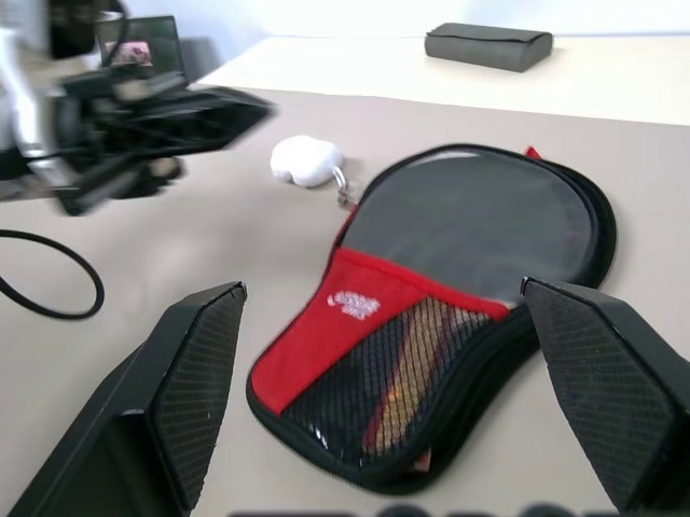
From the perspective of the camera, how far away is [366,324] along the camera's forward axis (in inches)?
10.32

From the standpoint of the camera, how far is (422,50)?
0.629m

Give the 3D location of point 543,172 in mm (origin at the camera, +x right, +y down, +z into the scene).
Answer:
(160, -68, 334)

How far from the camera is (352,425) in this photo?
8.80 inches

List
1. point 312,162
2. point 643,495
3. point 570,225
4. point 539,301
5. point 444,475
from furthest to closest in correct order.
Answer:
point 312,162 → point 570,225 → point 444,475 → point 539,301 → point 643,495

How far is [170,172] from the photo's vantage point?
24.6 centimetres

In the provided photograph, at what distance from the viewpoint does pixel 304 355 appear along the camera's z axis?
0.258 meters

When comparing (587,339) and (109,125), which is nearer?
(587,339)

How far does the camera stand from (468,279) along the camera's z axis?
0.918 ft

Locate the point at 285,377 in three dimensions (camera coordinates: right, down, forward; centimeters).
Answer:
(-3.2, 7.0, 25.0)

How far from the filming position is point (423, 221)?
1.068 feet

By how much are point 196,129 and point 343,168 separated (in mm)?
215

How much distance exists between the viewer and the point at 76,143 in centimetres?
20.8

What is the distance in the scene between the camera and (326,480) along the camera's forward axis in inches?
8.50

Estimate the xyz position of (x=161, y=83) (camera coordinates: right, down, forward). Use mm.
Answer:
(-96, -94, 227)

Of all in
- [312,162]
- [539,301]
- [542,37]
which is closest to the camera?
[539,301]

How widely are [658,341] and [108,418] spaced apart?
0.084 m

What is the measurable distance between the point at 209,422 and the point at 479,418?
0.177m

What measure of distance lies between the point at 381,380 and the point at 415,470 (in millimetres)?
49

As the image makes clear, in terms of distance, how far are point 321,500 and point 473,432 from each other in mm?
83

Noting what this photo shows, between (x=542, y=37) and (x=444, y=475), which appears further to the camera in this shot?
(x=542, y=37)

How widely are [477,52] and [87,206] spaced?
0.512m
